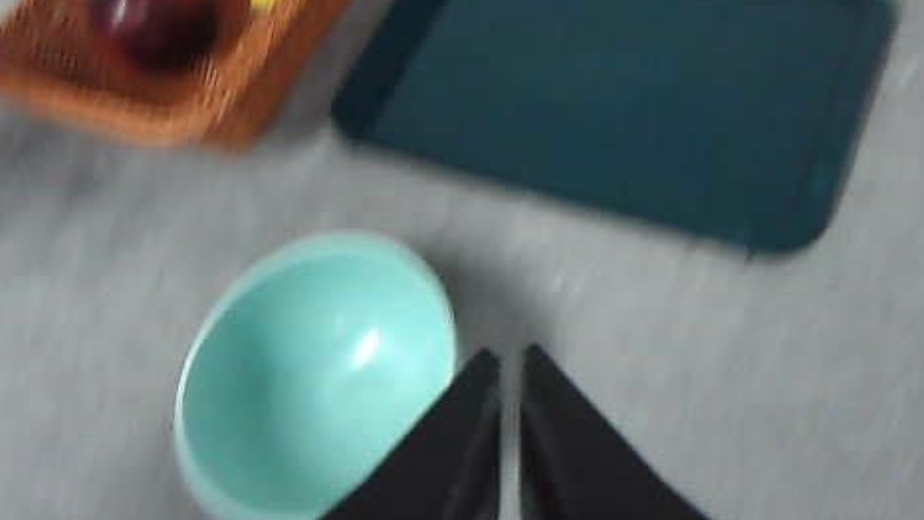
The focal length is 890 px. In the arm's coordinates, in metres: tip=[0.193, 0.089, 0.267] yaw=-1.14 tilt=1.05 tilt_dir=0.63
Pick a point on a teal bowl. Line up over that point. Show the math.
Teal bowl: pixel (314, 380)
Spot straight below the gripper: below the picture
Offset right in the picture ≈ -0.169 m
Offset up in the picture ≈ 0.115 m
Picture right, in the arm's axes = (cos(yaw), sin(yaw)) = (cos(-1.14), sin(-1.14)) = (0.418, -0.909)
Picture up, in the arm's axes = (-sin(yaw), cos(yaw)) = (0.909, 0.418)
Move = offset right * picture right + offset up * picture up = -0.169 * (0.418, -0.909) + 0.115 * (0.909, 0.418) = (0.034, 0.202) m
Target = tip + move = (0.193, 0.089) + (0.034, 0.202) = (0.227, 0.291) m
Length of the move = sqrt(0.034^2 + 0.202^2) = 0.205 m
Lined up before moving (within 0.02 m)? 0.205 >= 0.02, so no
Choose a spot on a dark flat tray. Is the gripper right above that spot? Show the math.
Dark flat tray: pixel (621, 76)
Spot straight below the gripper: below the picture
Offset right in the picture ≈ -0.016 m
Offset up in the picture ≈ 0.258 m
Picture right, in the arm's axes = (cos(yaw), sin(yaw)) = (cos(-1.14), sin(-1.14)) = (0.418, -0.909)
Picture up, in the arm's axes = (-sin(yaw), cos(yaw)) = (0.909, 0.418)
Move = offset right * picture right + offset up * picture up = -0.016 * (0.418, -0.909) + 0.258 * (0.909, 0.418) = (0.228, 0.122) m
Target = tip + move = (0.193, 0.089) + (0.228, 0.122) = (0.421, 0.211) m
Length of the move = sqrt(0.228^2 + 0.122^2) = 0.259 m
Lined up (within 0.02 m)? 0.259 >= 0.02, so no
